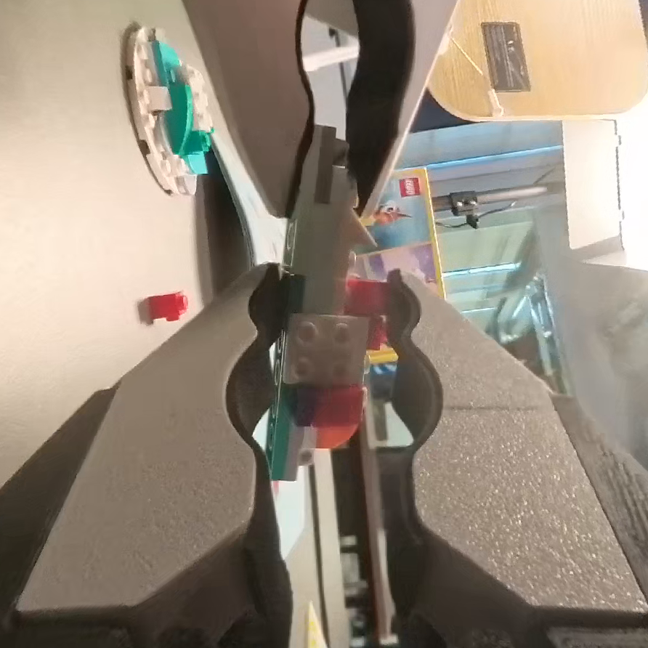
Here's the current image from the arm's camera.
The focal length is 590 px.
point (383, 313) depth value (metres)	0.135
3D distance between point (433, 512) and point (355, 405) (metres)	0.059
how much farther point (195, 378) is than point (433, 512) (metres)	0.025
estimated depth of point (59, 300) (metres)	0.146
point (58, 550) camera distance (metres)	0.071
distance camera to point (355, 405) (metres)	0.132
